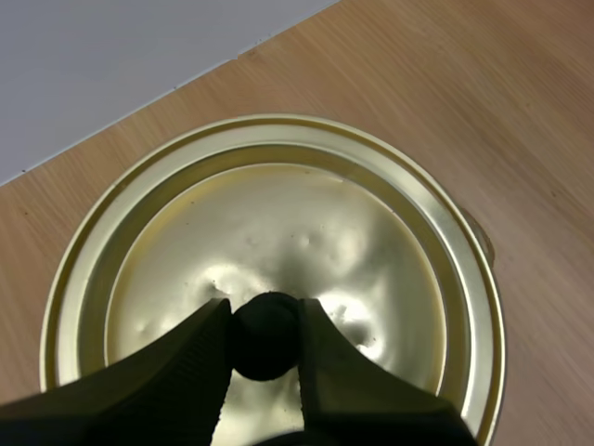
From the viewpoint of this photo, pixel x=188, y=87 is 31 cm away.
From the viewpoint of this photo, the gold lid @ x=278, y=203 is 16 cm away.
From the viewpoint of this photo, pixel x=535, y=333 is 24 cm away.
